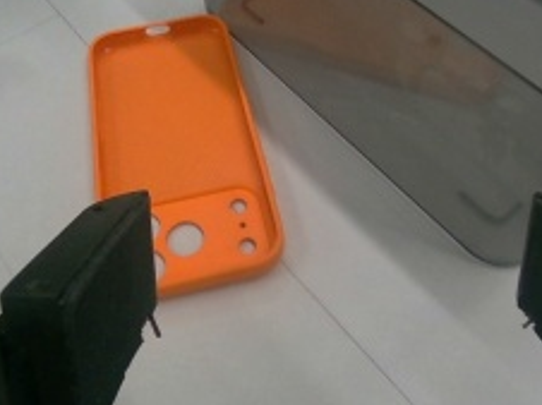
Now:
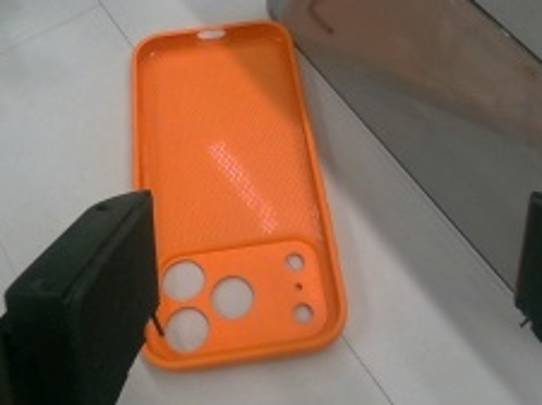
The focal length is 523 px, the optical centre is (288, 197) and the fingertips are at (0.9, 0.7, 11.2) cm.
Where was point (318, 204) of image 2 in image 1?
[256, 158]
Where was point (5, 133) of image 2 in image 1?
out of view
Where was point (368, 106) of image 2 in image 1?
[294, 75]
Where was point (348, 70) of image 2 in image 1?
[279, 51]
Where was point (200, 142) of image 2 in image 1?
[152, 118]
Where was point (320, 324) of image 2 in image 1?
[262, 253]
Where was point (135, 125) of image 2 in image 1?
[93, 106]
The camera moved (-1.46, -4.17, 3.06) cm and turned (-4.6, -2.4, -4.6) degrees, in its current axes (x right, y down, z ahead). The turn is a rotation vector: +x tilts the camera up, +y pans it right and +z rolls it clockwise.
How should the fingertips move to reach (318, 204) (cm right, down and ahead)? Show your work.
In image 1: (256, 158)
Lens distortion: small
Without the rotation = (256, 158) rotated by (4.6, 2.4, 4.6) degrees = (283, 114)
Parallax in y = 114 − 204 = -90 px
Pixels from centre = 114 − 197 = -83 px
Depth = (focal length × move down − pixels from centre × move ahead) / parallax = (523 × (-4.17) − (-83) × 3.06) / (-90) = (-2180.91 − (-253.98)) / (-90) = -1926.93 / (-90) = 21.4 cm
Right of the camera = (x − centre x) × depth / focal length = (318 − 288) × 21.4 / 523 = 1.2 cm
Down from the camera = (y − centre y) × depth / focal length = (204 − 197) × 21.4 / 523 = 0.3 cm
Offset = (right, down, depth) − fingertips = (1.2, 0.3, 21.4) − (0.9, 0.7, 11.2) = (0.3, -0.4, 10.2) cm
Would the fingertips close on that exact spot? no
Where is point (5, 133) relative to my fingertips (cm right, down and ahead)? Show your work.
In image 1: out of view, so can't triangulate
Estimated depth ≈ 23.5 cm
Right of the camera = (x − centre x) × depth / focal length = (5 − 288) × 23.5 / 523 = -12.7 cm
Down from the camera = (y − centre y) × depth / focal length = (133 − 197) × 23.5 / 523 = -2.9 cm
Offset = (right, down, depth) − fingertips = (-12.7, -2.9, 23.5) − (0.9, 0.7, 11.2) = (-13.6, -3.6, 12.3) cm
Would the fingertips close on that exact spot? no
